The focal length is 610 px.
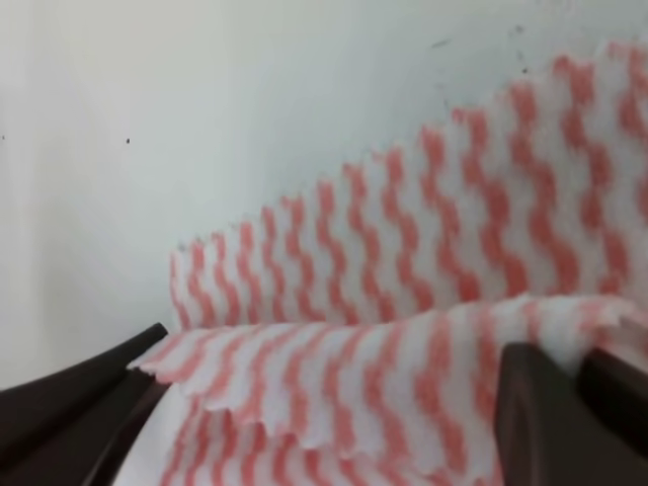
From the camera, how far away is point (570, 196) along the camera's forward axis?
0.163 meters

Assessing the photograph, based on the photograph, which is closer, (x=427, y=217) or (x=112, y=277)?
(x=427, y=217)

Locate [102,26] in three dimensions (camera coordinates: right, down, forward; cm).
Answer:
(-10.7, -11.9, 31.7)

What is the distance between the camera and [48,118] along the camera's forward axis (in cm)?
35.1

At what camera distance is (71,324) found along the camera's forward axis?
32.7 cm

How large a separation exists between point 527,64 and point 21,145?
1.002 ft

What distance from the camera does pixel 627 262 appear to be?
0.506 ft

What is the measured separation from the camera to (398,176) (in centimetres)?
19.7

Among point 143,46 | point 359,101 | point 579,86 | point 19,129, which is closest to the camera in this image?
point 579,86

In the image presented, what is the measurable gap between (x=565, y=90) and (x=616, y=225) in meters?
0.038

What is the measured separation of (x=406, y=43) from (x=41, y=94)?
0.802ft

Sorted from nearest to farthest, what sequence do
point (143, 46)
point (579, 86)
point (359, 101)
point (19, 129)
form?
point (579, 86), point (359, 101), point (143, 46), point (19, 129)

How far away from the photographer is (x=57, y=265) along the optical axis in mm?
339

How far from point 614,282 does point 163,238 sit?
0.619 ft

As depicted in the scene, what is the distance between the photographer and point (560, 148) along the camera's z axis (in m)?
0.165

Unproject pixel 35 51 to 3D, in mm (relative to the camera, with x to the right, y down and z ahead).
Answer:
(-161, -122, 362)

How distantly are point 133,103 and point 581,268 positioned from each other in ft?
0.726

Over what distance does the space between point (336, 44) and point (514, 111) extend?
0.075 m

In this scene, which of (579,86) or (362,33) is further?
(362,33)

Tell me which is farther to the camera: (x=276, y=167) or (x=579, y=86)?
(x=276, y=167)

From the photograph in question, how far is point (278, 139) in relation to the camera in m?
0.235

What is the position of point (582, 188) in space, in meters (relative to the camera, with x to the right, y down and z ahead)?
(0.070, -0.019, 0.161)

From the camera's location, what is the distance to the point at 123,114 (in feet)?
0.992
